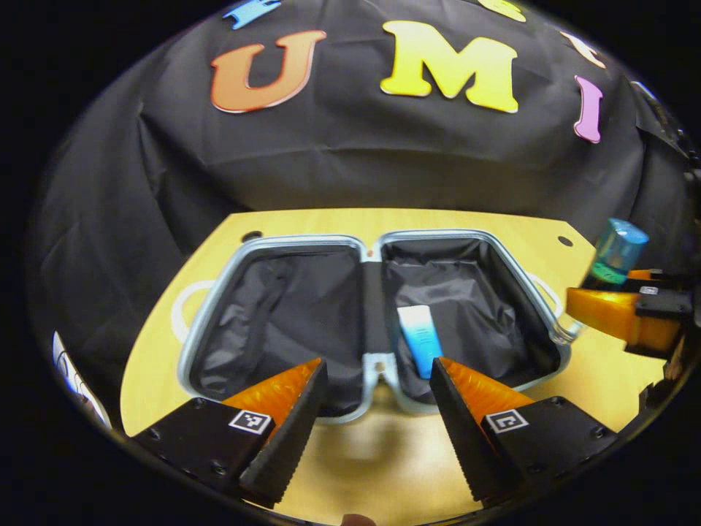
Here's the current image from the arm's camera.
Between the spot at pixel (487, 171) and the spot at pixel (318, 250), how far is it? I need it in m.
Answer:
0.474
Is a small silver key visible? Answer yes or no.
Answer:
no
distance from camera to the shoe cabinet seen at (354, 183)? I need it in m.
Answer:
not in view
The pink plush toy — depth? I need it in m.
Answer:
no pink plush toy in view
How far apart, point to point, are the spot at pixel (420, 211) and the blue-and-white tube seen at (420, 339)? I need it in m.
Answer:
0.420
